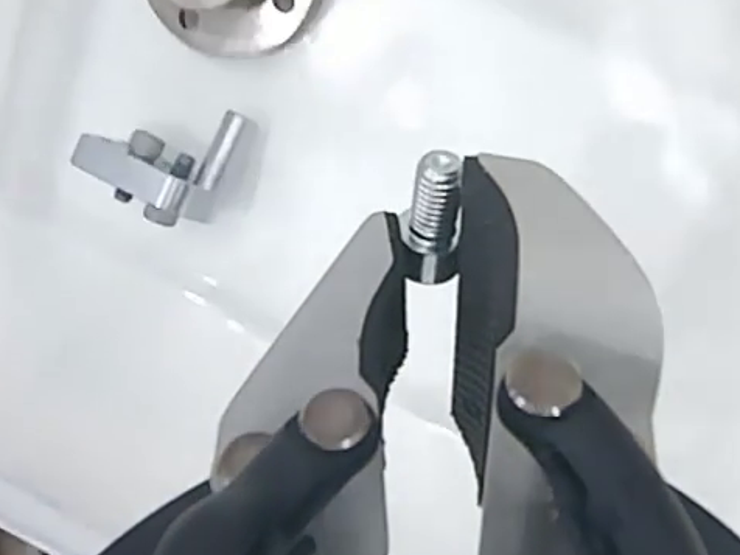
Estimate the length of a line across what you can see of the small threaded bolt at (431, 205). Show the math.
Actual size ≈ 2.1 cm
Edges: (425, 283), (436, 152)
Apparent size = √((436 − 425)² + (283 − 152)²) = 131 px
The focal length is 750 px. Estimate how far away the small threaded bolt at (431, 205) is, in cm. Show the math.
Distance from the camera = focal length × actual size / apparent size = 750 × 2.1 / 131 = 12.0 cm
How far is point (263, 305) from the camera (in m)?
0.248
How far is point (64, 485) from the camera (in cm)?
27.9
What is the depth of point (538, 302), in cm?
9.5
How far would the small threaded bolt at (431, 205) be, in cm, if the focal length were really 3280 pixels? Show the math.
Distance from the camera = focal length × actual size / apparent size = 3280 × 2.1 / 131 = 52.6 cm
